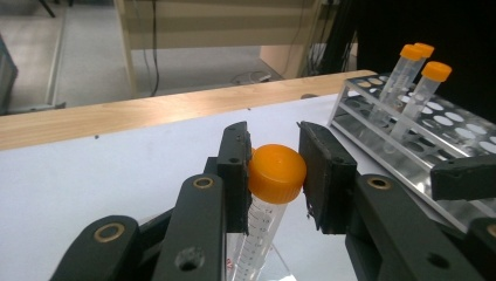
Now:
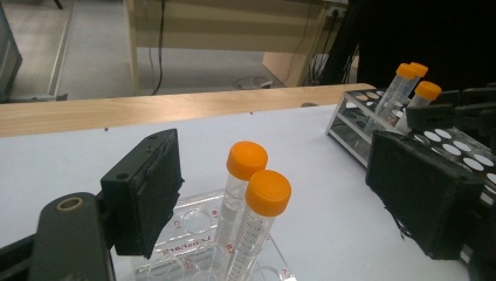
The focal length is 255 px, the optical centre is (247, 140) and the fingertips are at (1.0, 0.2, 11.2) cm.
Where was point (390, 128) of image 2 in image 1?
[396, 114]
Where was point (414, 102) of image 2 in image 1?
[422, 85]
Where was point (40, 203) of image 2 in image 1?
[27, 222]
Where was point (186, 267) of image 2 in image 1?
out of view
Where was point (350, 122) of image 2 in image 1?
[353, 111]
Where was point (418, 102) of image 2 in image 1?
[426, 85]
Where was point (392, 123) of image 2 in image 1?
[398, 109]
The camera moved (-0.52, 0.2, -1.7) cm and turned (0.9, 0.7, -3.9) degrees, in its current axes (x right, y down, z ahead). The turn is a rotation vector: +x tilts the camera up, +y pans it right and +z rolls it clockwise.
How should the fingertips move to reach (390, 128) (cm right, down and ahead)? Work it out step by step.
Match in image 1: (396, 114)
Lens distortion: small
Corrected for the turn = (396, 114) rotated by (-0.9, -0.7, 3.9) degrees = (393, 128)
Parallax in x = 393 - 390 = 3 px, too small to triangulate
Depth: about 29.7 cm
Right of the camera = (x - centre x) * depth / focal length = (390 - 247) * 29.7 / 255 = 16.7 cm
Down from the camera = (y - centre y) * depth / focal length = (128 - 140) * 29.7 / 255 = -1.4 cm
From the fingertips = (right, down, depth) - fingertips = (16.7, -1.4, 29.7) - (1.0, 0.2, 11.2) = (15.7, -1.6, 18.5) cm
Is that point where the fingertips would close? no
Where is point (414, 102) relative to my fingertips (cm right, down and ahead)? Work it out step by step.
Match in image 1: (422, 85)
Lens distortion: small
Corrected for the turn = (422, 85) rotated by (-0.9, -0.7, 3.9) degrees = (420, 101)
Parallax in x = 420 - 414 = 6 px, too small to triangulate
Depth: about 27.3 cm
Right of the camera: about 18.1 cm
Down from the camera: about -4.1 cm
From the fingertips = (right, down, depth) - fingertips = (18.1, -4.1, 27.3) - (1.0, 0.2, 11.2) = (17.1, -4.3, 16.1) cm
Is that point where the fingertips would close? no
